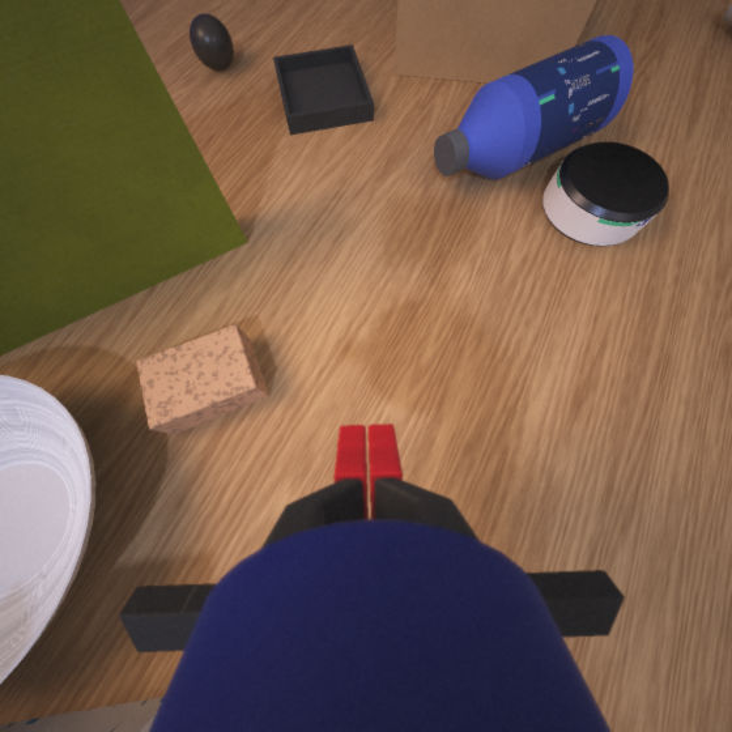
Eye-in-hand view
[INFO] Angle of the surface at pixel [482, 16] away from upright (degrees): 0
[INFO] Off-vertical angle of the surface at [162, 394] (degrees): 90
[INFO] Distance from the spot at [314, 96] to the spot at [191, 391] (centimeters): 33.6
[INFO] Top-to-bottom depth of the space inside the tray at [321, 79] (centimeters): 1.2
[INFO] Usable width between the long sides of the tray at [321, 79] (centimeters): 8.0
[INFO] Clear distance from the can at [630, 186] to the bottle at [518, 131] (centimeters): 1.2
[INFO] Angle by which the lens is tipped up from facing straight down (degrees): 19
